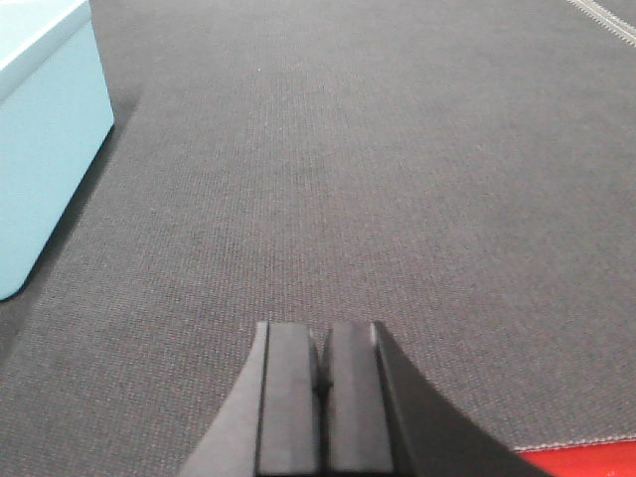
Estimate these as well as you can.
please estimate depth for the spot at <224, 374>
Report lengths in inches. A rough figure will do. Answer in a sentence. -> The distance from the camera to the spot at <224, 374> is 9 inches.
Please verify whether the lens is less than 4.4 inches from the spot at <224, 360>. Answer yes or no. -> no
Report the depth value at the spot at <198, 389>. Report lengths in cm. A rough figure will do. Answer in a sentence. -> In camera coordinates, the spot at <198, 389> has a depth of 23 centimeters.
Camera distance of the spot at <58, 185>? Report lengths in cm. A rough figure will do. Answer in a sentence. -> The z-distance from the camera to the spot at <58, 185> is 32 centimeters.
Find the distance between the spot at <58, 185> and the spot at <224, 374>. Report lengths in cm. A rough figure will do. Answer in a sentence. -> From the spot at <58, 185> to the spot at <224, 374> it is 18 centimeters.
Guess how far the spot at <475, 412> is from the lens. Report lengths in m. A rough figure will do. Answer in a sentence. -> From where the picture was taken, the spot at <475, 412> is about 0.22 meters away.
